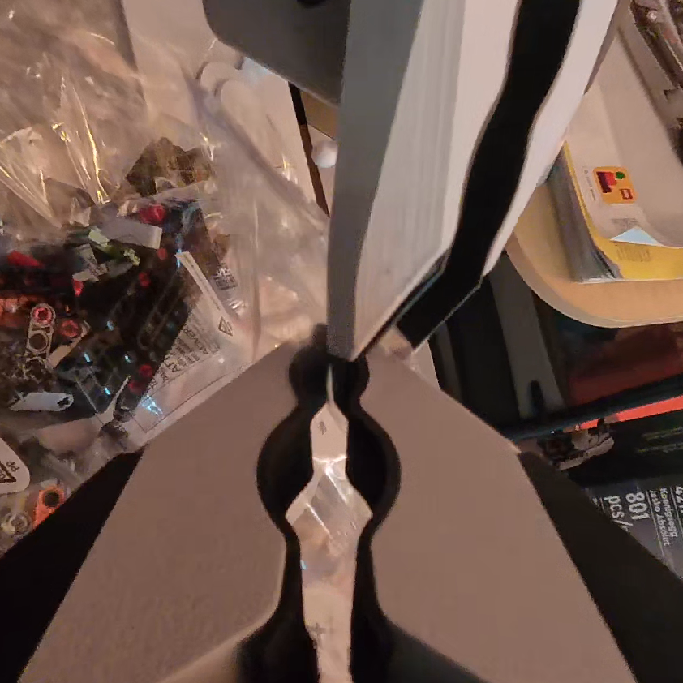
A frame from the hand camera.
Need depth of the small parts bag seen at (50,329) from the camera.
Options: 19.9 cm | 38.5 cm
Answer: 19.9 cm
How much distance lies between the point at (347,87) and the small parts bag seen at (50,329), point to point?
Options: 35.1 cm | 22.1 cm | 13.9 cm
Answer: 13.9 cm
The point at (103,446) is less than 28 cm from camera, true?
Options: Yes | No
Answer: Yes
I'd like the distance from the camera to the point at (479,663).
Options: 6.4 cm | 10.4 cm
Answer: 6.4 cm
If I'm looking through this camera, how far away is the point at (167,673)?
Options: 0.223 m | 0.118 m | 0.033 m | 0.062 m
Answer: 0.062 m
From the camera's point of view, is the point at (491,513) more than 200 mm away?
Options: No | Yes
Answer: No
